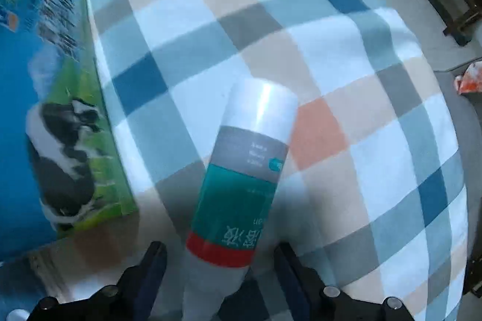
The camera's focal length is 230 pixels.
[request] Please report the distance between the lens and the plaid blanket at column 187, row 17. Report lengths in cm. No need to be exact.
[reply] 12cm
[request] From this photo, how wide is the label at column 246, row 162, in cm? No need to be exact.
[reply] 3cm
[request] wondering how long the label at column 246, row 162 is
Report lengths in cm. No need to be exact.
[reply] 6cm
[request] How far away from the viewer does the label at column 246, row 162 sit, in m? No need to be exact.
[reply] 0.10m
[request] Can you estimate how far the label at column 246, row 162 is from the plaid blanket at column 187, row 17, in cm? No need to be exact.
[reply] 11cm
